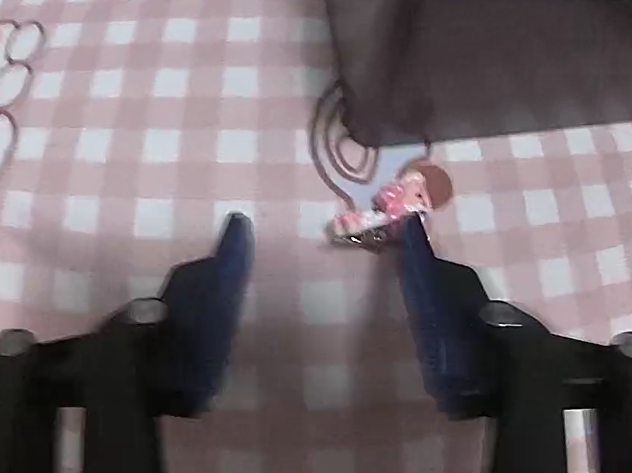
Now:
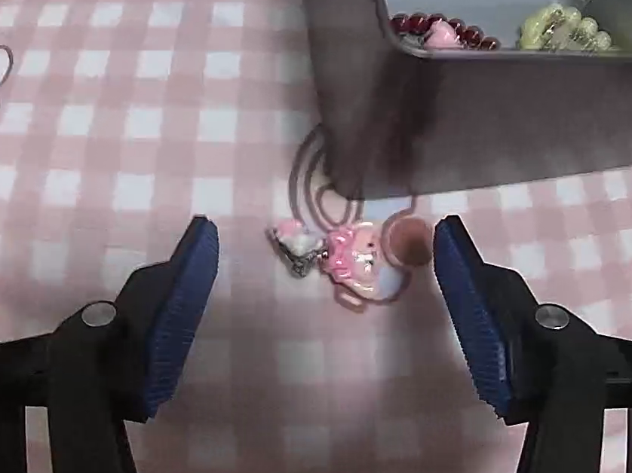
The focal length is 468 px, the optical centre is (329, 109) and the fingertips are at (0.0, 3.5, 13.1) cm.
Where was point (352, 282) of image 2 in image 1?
[369, 225]
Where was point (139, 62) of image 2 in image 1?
[165, 29]
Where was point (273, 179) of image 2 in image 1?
[294, 130]
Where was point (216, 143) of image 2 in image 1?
[240, 98]
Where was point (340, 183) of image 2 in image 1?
[357, 132]
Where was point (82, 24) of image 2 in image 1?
out of view
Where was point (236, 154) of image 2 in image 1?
[259, 108]
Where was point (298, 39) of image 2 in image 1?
[315, 3]
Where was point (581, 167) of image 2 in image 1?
[590, 119]
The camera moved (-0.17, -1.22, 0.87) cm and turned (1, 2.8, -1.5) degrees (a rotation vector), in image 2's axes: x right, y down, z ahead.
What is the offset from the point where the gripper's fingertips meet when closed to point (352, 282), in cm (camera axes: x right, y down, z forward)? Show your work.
Match in image 1: (369, 225)
Lens distortion: too large to triangulate
Depth by eye: about 12.6 cm
Right of the camera: about 0.6 cm
Down from the camera: about 4.9 cm
From the fingertips = (right, down, depth) - fingertips = (0.6, 4.9, 12.6) - (0.0, 3.5, 13.1) = (0.6, 1.4, -0.5) cm
Is that point where the fingertips would close? maybe
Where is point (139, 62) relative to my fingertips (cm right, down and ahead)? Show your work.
Match in image 1: (165, 29)
Lens distortion: small
Corrected for the turn = (165, 29) rotated by (-1, -2.8, 1.5) degrees = (141, 31)
Shift in y = 31 - 62 = -31 px
Pixels from centre = 31 - 109 = -78 px
Depth = (focal length * move down - pixels from centre * move ahead) / shift = (468 * (-1.22) - (-78) * 0.87) / (-31) = (-570.96 - (-67.86)) / (-31) = -503.1 / (-31) = 16.2 cm
Right of the camera: about -7.0 cm
Down from the camera: about -1.8 cm
From the fingertips = (right, down, depth) - fingertips = (-7.0, -1.8, 16.2) - (0.0, 3.5, 13.1) = (-7.0, -5.3, 3.1) cm
Is that point where the fingertips would close? no
